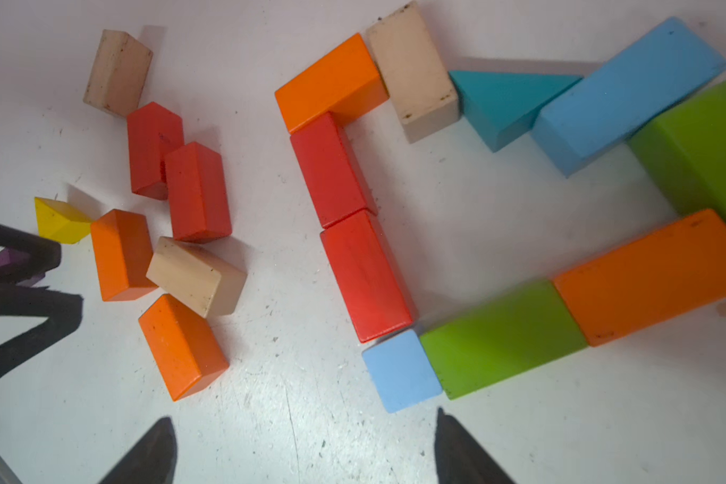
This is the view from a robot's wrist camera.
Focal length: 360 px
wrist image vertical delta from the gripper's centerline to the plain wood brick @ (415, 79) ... up by 2.8 inches
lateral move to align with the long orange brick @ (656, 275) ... right by 5.5 inches
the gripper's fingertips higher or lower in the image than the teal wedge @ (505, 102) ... lower
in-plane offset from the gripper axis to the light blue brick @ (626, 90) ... right by 5.3 inches, then up by 2.8 inches
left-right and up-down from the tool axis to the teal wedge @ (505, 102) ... right by 3.6 inches, then up by 2.5 inches
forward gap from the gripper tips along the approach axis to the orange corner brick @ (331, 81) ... 6.3 inches
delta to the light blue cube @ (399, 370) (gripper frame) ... right by 1.7 inches, then down by 1.8 inches, then forward by 2.6 inches
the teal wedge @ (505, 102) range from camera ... 6.7 inches
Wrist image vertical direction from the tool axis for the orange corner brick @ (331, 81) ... up
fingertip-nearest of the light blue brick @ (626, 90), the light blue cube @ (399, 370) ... the light blue cube
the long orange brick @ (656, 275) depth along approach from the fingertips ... 2.4 inches
